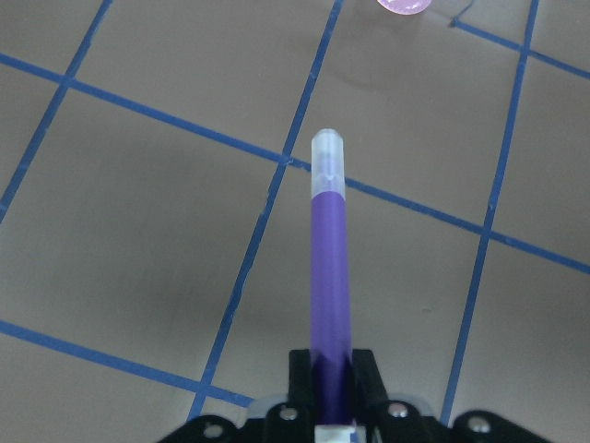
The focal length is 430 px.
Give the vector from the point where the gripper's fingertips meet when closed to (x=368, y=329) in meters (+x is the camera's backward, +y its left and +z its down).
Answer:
(-0.272, -0.058, 0.051)

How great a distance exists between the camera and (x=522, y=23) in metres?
0.54

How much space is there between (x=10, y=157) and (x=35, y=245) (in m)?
0.09

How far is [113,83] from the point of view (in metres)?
0.44

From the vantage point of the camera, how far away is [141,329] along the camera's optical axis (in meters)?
0.40

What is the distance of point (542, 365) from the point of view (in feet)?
1.49

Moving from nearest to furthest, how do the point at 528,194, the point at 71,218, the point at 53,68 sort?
the point at 71,218
the point at 53,68
the point at 528,194

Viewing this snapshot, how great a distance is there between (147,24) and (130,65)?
2.04 inches

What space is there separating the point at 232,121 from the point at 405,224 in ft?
0.71

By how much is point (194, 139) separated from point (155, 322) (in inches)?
7.35

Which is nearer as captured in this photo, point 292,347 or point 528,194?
point 292,347

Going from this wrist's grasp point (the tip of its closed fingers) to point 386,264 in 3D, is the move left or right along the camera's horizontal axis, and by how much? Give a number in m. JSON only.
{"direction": "right", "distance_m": 0.080}

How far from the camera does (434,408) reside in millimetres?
427

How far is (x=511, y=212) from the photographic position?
1.587 feet

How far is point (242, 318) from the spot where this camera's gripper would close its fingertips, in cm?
26.6

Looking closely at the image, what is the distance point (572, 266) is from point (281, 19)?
1.420 ft

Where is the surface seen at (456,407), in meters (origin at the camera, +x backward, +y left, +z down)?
(-0.431, -0.160, 0.189)

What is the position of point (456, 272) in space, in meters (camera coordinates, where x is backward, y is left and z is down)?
(-0.459, -0.170, 0.056)

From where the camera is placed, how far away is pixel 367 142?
1.553 ft

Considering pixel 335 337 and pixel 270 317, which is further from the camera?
pixel 270 317

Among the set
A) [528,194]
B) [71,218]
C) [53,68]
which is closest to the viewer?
[71,218]

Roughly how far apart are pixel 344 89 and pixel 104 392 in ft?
1.28

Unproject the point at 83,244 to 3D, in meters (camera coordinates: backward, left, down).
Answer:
(-0.406, 0.206, 0.022)

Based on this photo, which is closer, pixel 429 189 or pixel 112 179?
pixel 112 179

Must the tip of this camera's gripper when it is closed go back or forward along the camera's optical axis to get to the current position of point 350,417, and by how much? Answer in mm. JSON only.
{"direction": "back", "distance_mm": 21}

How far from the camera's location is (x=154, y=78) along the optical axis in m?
0.45

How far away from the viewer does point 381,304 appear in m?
0.44
